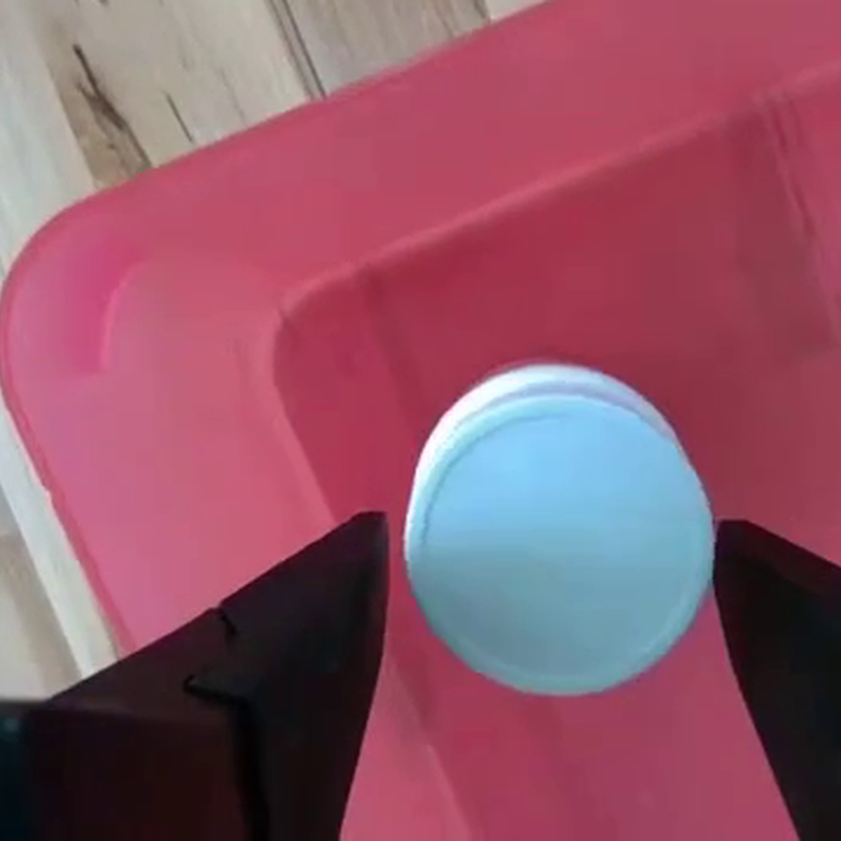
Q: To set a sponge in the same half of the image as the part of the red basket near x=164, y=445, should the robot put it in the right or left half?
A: left
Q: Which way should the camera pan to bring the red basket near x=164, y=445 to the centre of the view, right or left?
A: left
